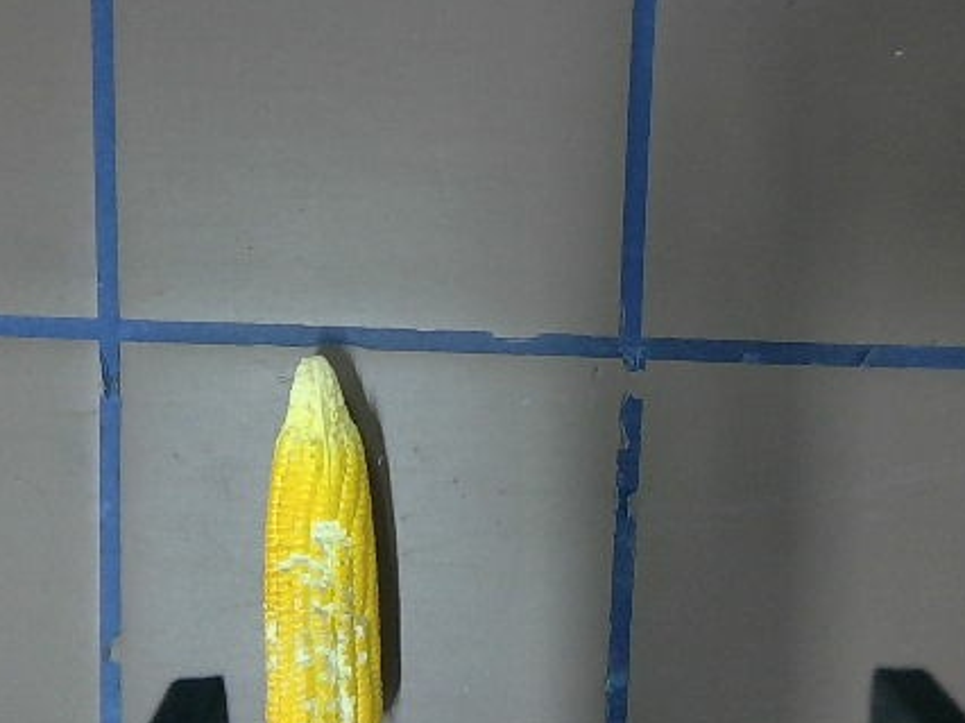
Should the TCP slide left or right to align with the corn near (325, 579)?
Should be left.
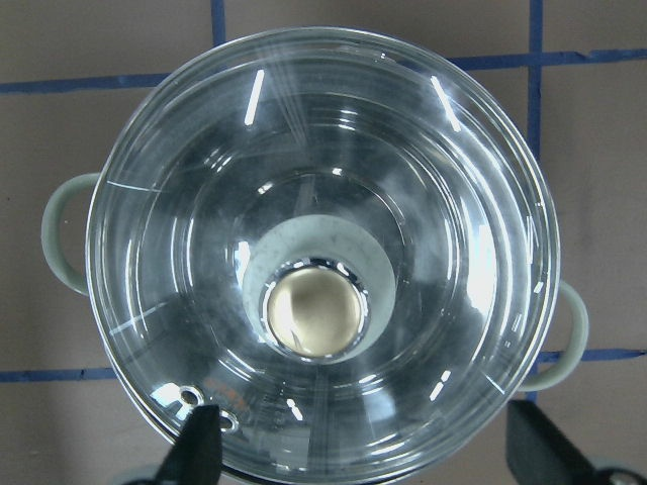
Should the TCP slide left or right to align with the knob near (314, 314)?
Should be left.
